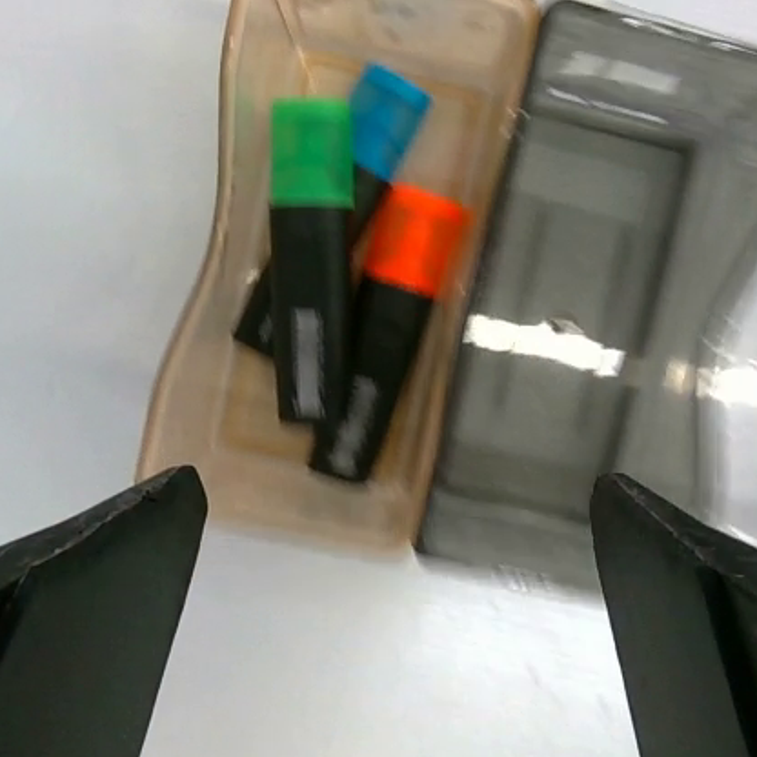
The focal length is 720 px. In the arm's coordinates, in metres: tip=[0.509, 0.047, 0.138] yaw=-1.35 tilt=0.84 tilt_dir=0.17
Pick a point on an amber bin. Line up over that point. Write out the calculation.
Amber bin: at (306, 22)
Spot straight below the gripper: (390, 443)
Error right in the picture ≈ -0.028 m
Error up in the picture ≈ 0.137 m
Picture right, in the arm's axes = (cos(yaw), sin(yaw)) = (cos(-1.35), sin(-1.35)) = (0.219, -0.976)
Picture up, in the arm's axes = (-sin(yaw), cos(yaw)) = (0.976, 0.219)
Move = error right * picture right + error up * picture up = -0.028 * (0.219, -0.976) + 0.137 * (0.976, 0.219) = (0.128, 0.057) m
Target = tip + move = (0.509, 0.047) + (0.128, 0.057) = (0.637, 0.104) m
Length of the move = sqrt(0.128^2 + 0.057^2) = 0.140 m
Lined up to begin with (within 0.02 m)? 0.140 >= 0.02, so no
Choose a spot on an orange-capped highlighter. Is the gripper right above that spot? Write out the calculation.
Orange-capped highlighter: at (419, 232)
Spot straight below the gripper: (390, 443)
Error right in the picture ≈ 0.009 m
Error up in the picture ≈ 0.068 m
Picture right, in the arm's axes = (cos(yaw), sin(yaw)) = (cos(-1.35), sin(-1.35)) = (0.219, -0.976)
Picture up, in the arm's axes = (-sin(yaw), cos(yaw)) = (0.976, 0.219)
Move = error right * picture right + error up * picture up = 0.009 * (0.219, -0.976) + 0.068 * (0.976, 0.219) = (0.068, 0.006) m
Target = tip + move = (0.509, 0.047) + (0.068, 0.006) = (0.577, 0.053) m
Length of the move = sqrt(0.068^2 + 0.006^2) = 0.068 m
Lined up (within 0.02 m)? 0.068 >= 0.02, so no
